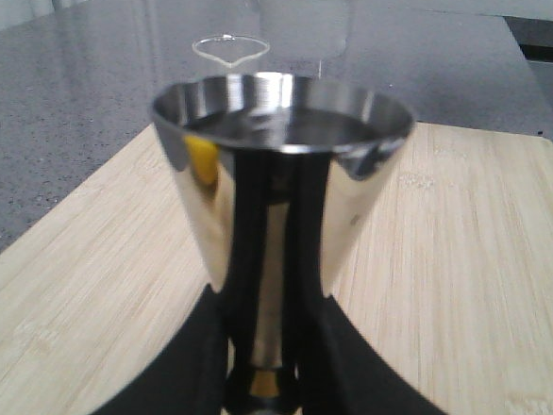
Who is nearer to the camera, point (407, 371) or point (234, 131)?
point (234, 131)
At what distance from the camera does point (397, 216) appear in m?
0.255
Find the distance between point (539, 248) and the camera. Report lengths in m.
0.237
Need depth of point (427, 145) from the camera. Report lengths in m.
0.321
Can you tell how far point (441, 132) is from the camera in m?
0.337
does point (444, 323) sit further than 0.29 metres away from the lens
nope
